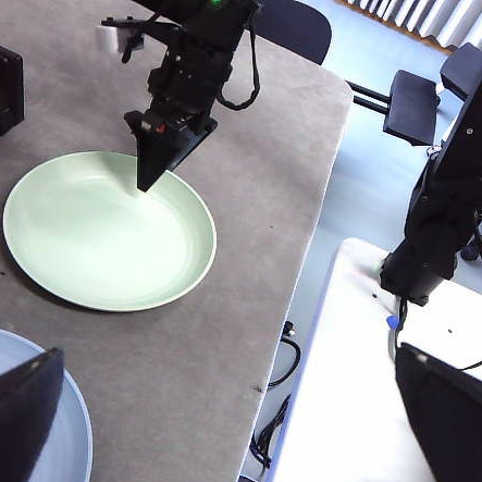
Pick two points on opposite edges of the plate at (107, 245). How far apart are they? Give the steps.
Physical size ≈ 20.0 cm
Edges: (11, 192), (205, 272)
Apparent size = sqrt((205 - 11)^2 + (272 - 192)^2) = 210 px
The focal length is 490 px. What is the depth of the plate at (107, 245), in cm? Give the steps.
Depth = focal length * physical size / apparent size = 490 * 20.0 / 210 = 46.7 cm
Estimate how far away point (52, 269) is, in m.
0.452
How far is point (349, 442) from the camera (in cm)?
43.8
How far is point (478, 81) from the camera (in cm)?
41.4
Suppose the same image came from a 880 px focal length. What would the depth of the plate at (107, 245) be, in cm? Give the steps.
Depth = focal length * physical size / apparent size = 880 * 20.0 / 210 = 83.8 cm
